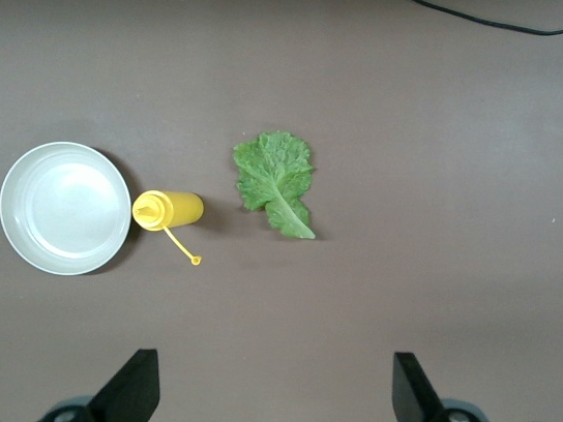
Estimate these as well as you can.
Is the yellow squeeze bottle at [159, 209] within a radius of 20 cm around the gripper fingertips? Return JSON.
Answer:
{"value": false}
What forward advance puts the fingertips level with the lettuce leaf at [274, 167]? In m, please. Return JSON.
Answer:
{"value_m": 0.430}
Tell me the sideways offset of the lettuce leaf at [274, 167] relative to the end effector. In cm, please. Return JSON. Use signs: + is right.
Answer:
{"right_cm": -3.0}
